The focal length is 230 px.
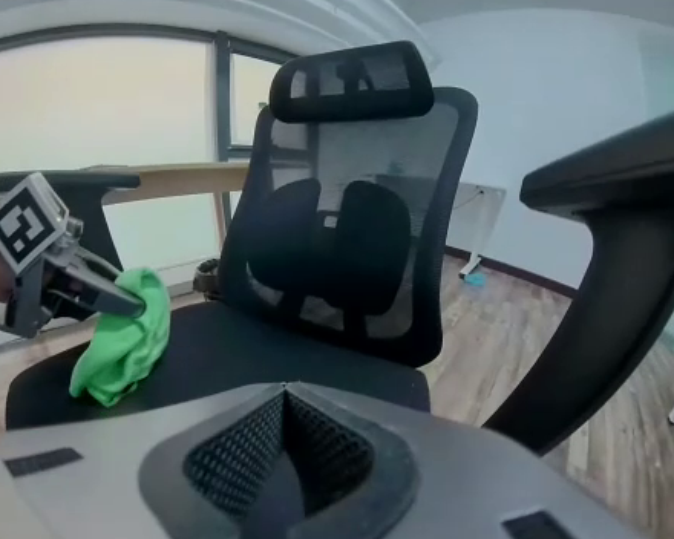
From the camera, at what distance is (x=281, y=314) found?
0.457m

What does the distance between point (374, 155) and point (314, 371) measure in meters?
0.390

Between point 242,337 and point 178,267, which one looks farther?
point 178,267

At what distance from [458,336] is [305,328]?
104.0 cm

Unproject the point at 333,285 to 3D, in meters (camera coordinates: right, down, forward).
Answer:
(-0.007, 0.030, 0.428)

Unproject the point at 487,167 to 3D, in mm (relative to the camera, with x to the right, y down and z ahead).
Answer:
(1468, -947, 1997)

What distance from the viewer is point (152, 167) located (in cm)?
40.5

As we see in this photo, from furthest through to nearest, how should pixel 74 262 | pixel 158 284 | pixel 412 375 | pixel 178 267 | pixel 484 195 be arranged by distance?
pixel 484 195, pixel 178 267, pixel 412 375, pixel 158 284, pixel 74 262

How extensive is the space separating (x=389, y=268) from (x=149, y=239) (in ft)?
5.221

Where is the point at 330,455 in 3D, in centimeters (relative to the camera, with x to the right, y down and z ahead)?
(0.0, 7.2, 7.6)

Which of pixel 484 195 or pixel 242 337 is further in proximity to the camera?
pixel 484 195

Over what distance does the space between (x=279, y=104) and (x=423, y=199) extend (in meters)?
0.383

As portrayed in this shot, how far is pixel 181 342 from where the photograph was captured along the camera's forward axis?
0.330 m

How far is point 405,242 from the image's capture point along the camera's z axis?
0.389 meters

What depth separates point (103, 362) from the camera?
165mm

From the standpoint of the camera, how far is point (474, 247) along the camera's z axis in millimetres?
2170

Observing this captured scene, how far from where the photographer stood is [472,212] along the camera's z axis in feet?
6.809

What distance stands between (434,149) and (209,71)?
1.672 m

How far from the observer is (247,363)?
32.4 cm

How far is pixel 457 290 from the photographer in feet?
5.454

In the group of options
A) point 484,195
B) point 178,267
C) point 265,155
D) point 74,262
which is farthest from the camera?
point 484,195

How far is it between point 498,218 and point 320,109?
7.358 feet

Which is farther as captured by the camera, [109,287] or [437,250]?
[437,250]
